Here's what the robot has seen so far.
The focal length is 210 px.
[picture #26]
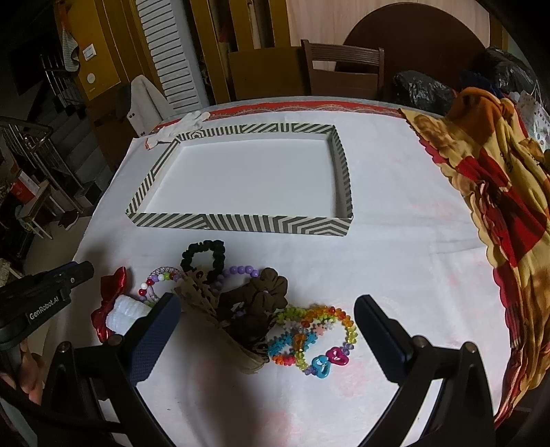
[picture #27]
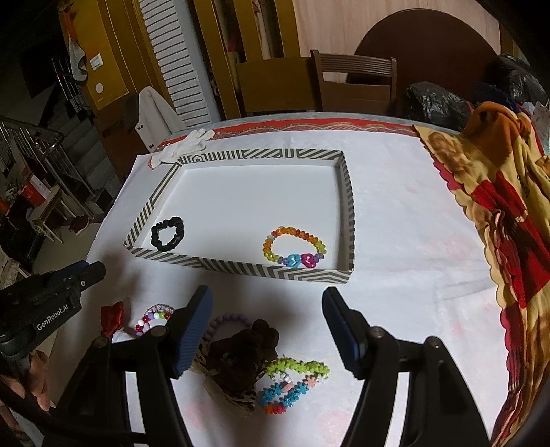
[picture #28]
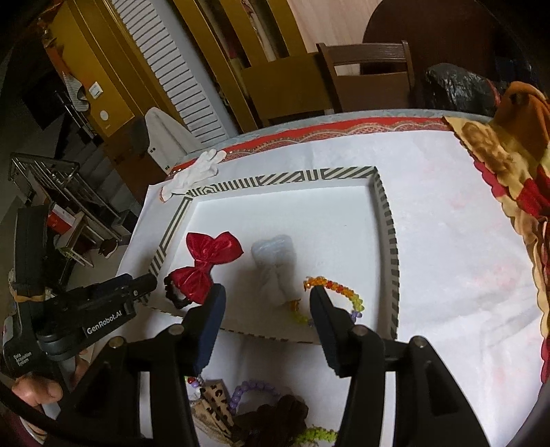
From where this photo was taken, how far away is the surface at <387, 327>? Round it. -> The surface at <387, 327> sits about 16 centimetres away.
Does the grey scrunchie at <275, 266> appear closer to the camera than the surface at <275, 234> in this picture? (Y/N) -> Y
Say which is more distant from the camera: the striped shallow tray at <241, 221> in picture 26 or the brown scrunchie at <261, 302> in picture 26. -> The striped shallow tray lies farther out.
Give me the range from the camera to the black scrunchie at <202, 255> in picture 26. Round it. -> 26 centimetres.
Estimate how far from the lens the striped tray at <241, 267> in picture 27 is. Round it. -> Maybe 24 centimetres.
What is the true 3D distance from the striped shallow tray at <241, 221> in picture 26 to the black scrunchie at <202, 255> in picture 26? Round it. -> Around 7 centimetres.
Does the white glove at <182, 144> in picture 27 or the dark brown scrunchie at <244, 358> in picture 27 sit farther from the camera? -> Looks like the white glove.
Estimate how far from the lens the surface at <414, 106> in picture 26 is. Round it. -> 55 centimetres.
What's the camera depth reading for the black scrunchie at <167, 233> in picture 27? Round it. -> About 33 centimetres from the camera.
